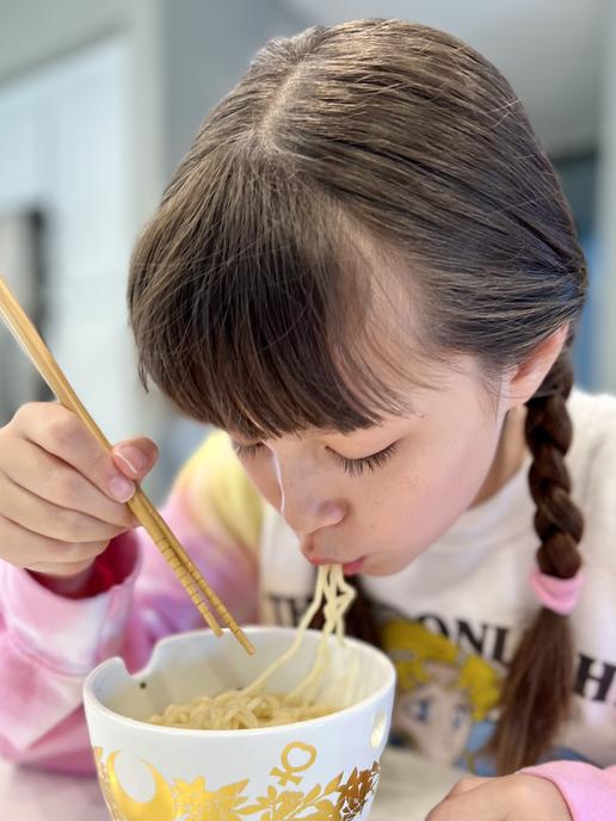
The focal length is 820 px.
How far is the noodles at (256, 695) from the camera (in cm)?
52.4
